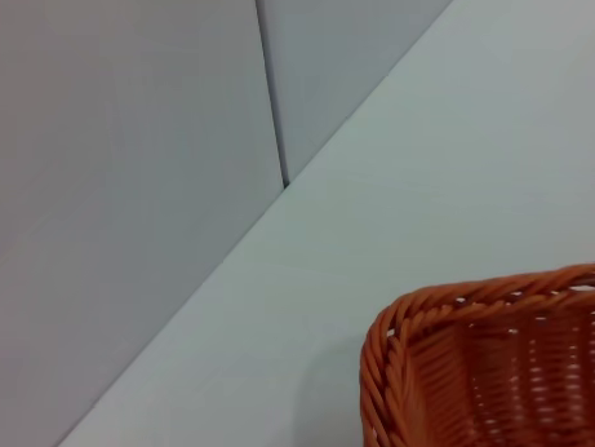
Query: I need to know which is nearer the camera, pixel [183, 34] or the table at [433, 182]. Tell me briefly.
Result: Looking at pixel [183, 34] and the table at [433, 182], what sits nearer the lens is pixel [183, 34].
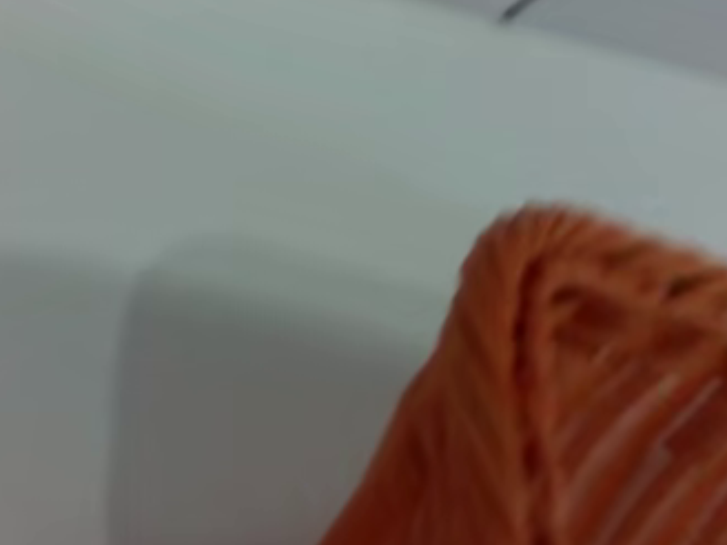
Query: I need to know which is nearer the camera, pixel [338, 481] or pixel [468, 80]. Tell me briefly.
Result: Looking at pixel [338, 481] and pixel [468, 80], what sits nearer the lens is pixel [338, 481].
